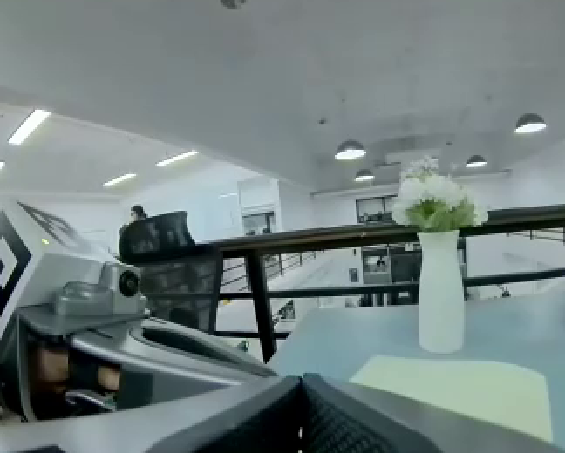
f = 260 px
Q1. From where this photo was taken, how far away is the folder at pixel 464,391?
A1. 0.248 metres

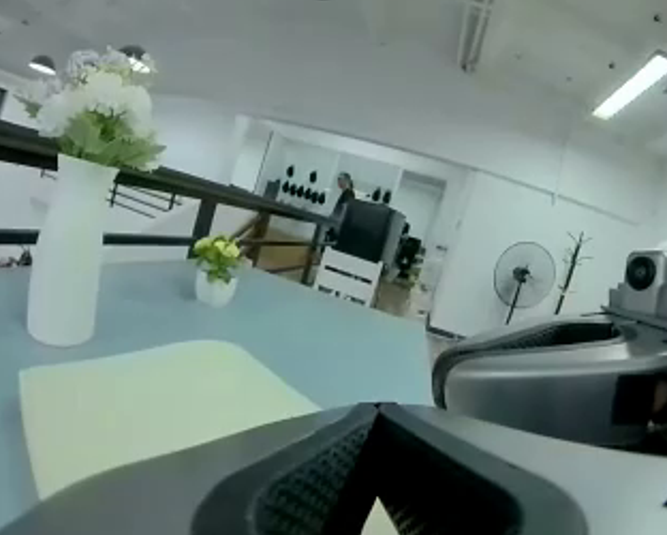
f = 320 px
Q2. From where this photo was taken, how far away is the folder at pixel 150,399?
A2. 0.300 metres

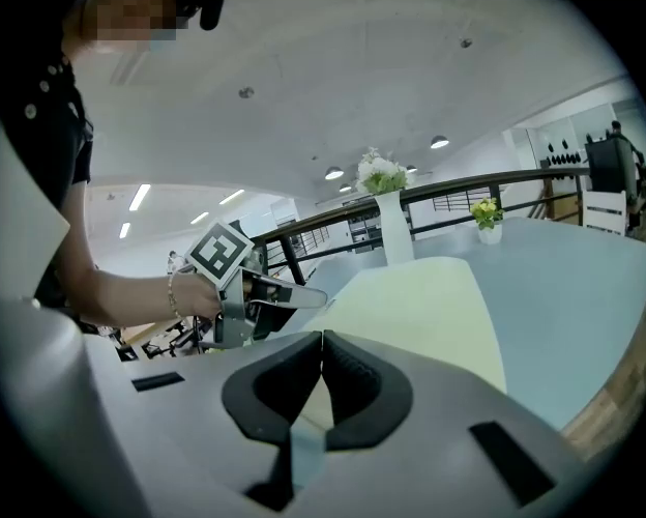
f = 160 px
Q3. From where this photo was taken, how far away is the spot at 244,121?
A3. 2.081 metres

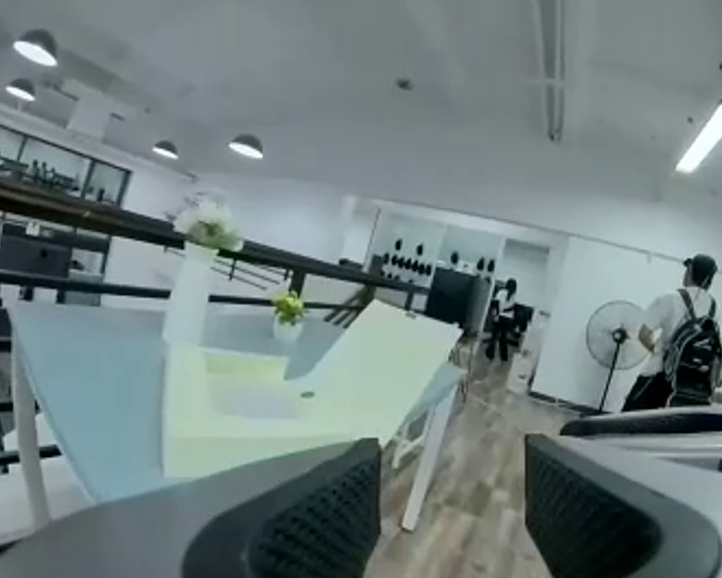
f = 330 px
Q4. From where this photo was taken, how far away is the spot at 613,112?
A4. 2.656 metres

